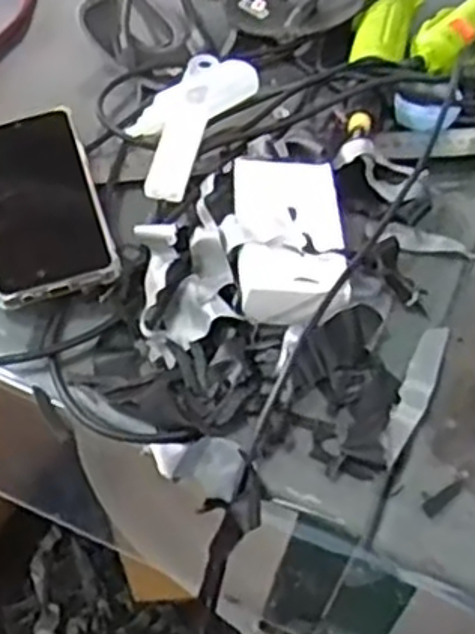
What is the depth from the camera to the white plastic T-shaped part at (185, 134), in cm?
63.9
